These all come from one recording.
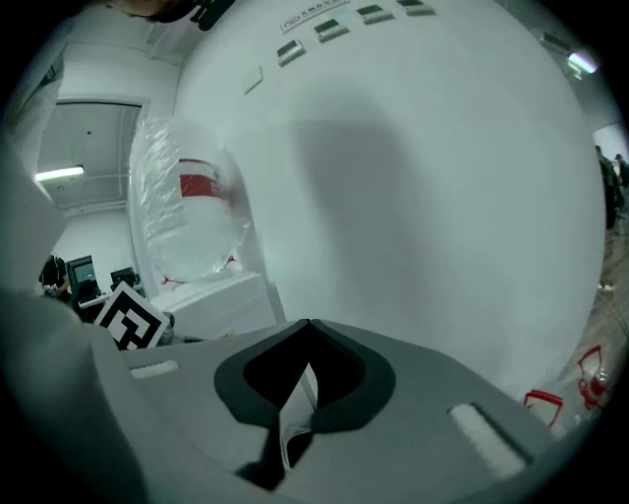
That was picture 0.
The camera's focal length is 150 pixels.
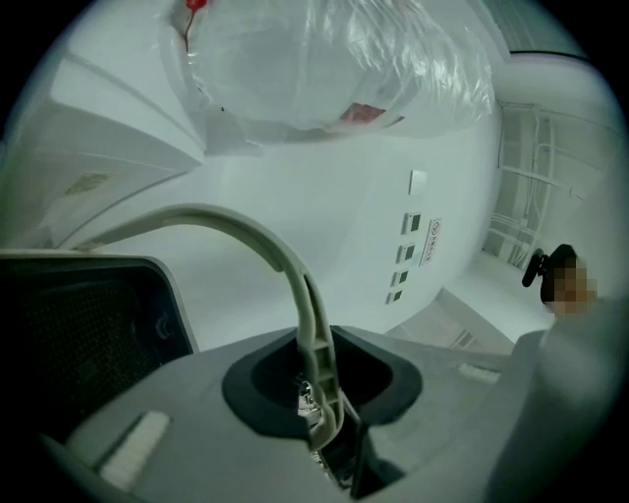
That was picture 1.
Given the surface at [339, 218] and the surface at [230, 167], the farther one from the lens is the surface at [339, 218].
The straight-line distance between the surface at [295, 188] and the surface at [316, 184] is five centimetres.
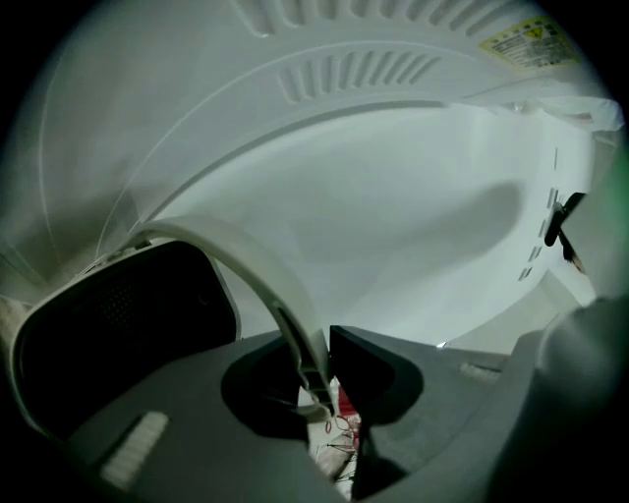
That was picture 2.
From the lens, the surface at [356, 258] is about twenty-six centimetres away.
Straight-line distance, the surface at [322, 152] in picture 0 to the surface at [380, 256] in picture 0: twenty-two centimetres.
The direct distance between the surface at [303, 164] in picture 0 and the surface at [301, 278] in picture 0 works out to twenty-five centimetres.
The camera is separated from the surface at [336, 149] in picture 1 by thirty centimetres.
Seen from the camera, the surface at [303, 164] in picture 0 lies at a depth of twenty-eight centimetres.
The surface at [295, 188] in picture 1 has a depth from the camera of thirty-one centimetres.
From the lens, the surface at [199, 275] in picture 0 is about twenty-nine centimetres away.
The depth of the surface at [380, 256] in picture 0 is twenty-five centimetres.
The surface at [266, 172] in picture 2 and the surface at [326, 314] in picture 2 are thirty-two centimetres apart.
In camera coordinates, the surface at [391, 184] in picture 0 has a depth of twenty-two centimetres.
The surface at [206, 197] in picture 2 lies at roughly nineteen centimetres from the camera.
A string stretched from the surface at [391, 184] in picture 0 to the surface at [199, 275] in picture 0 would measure forty-four centimetres.
